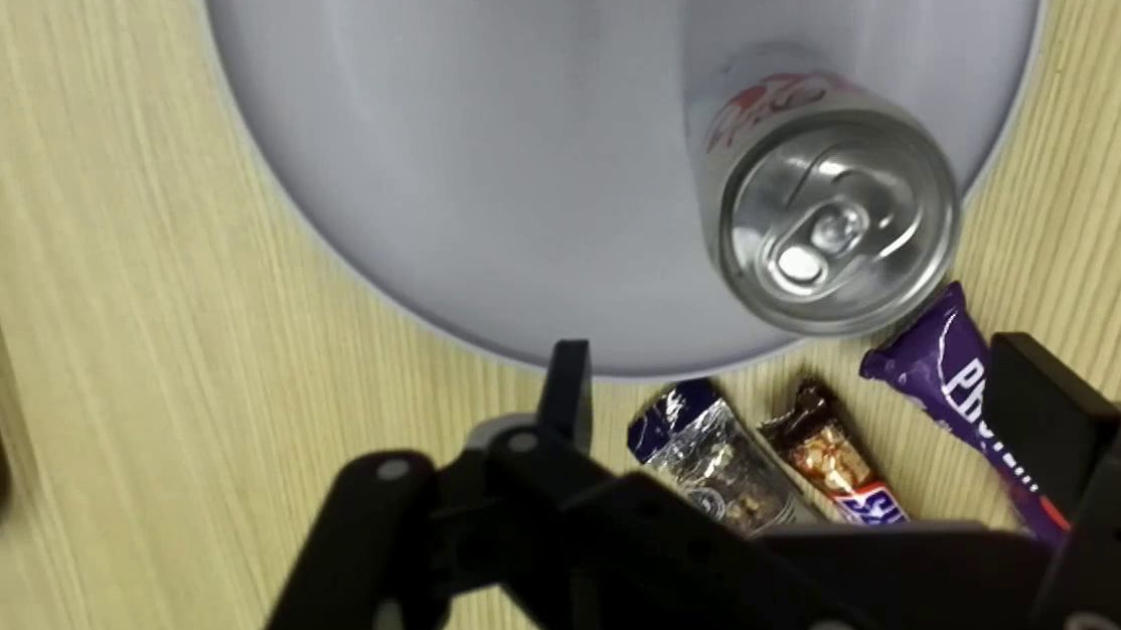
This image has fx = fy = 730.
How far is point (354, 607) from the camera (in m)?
0.080
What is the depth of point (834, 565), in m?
0.088
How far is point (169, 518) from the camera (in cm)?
34.8
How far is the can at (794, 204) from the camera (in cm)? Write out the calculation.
Actual span ≈ 5.2 cm
Opposite edges: (714, 266), (911, 115)
Span in pixels = sqrt((911 - 714)^2 + (266 - 115)^2) = 248 px
Depth = focal length * actual span / span in pixels = 730 * 5.2 / 248 = 15.3 cm
